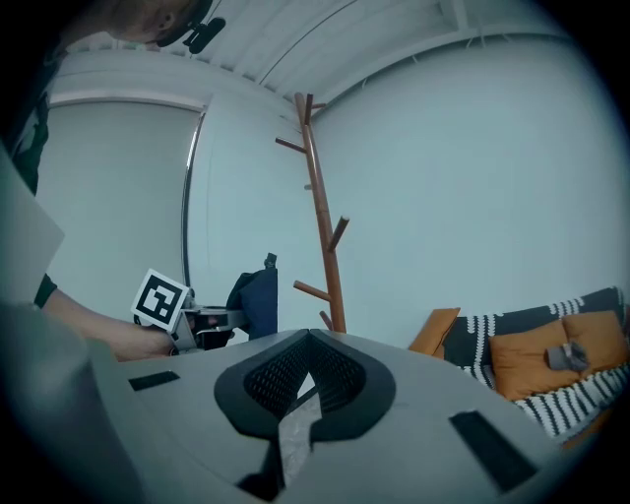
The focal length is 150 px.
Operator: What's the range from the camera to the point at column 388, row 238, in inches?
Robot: 34.3 inches
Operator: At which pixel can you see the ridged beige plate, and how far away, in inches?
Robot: I can't tell, because I don't see any ridged beige plate.
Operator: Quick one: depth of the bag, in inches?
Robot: 8.6 inches
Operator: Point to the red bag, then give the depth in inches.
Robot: I can't find the red bag in this picture.
